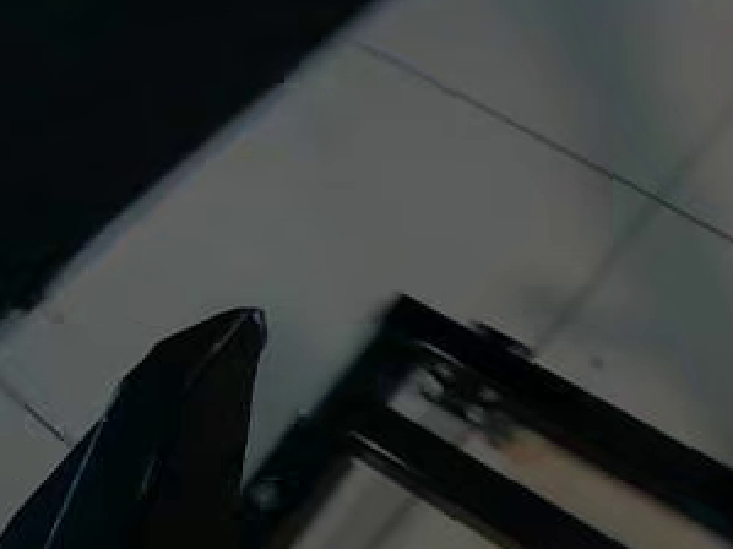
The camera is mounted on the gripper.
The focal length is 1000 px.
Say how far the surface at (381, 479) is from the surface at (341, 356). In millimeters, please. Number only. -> 124
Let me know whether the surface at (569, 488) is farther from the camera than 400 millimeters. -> Yep.
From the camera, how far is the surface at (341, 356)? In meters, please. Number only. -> 0.94
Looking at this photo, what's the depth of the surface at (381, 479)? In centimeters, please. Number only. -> 87
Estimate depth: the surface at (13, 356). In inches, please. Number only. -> 38
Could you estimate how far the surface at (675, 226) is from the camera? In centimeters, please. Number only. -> 97
